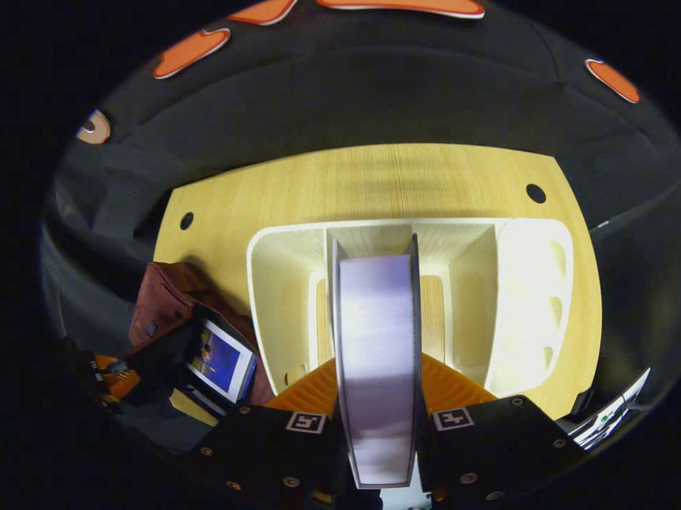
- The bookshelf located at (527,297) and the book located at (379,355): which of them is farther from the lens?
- the bookshelf
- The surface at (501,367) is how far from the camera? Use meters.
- 0.162 meters
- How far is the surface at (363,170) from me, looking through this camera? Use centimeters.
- 42.5 centimeters
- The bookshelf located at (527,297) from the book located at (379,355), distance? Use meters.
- 0.179 meters
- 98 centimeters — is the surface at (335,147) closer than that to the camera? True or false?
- true
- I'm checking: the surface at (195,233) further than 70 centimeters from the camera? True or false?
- false
